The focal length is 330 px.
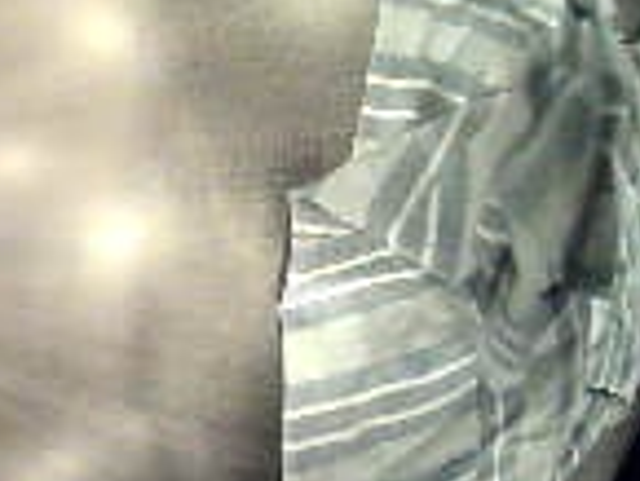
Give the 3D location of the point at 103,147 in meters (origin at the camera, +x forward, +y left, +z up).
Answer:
(0.151, 0.113, 0.052)

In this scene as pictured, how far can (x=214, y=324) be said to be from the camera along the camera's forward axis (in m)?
0.173

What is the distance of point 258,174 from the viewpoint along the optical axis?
15.8 centimetres

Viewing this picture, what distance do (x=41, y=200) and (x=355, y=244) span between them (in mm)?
184

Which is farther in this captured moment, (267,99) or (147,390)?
(147,390)

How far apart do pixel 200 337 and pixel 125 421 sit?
0.093m

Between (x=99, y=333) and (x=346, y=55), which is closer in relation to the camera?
(x=346, y=55)

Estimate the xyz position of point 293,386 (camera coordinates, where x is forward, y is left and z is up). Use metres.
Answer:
(0.150, 0.006, -0.063)

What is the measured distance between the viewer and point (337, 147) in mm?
157

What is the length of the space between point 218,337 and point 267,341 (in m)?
0.026

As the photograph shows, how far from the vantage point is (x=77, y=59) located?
0.139 meters

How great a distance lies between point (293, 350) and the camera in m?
0.154

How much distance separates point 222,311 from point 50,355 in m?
0.140

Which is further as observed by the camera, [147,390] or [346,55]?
[147,390]

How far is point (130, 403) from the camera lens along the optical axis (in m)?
0.186

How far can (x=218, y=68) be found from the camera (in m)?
0.147

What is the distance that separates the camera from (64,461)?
202 mm

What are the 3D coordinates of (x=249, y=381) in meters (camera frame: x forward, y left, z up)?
(0.181, 0.031, -0.077)

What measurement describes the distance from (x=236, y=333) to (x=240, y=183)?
78mm

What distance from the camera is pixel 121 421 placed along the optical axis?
7.43 inches

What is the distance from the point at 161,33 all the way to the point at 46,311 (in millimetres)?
200
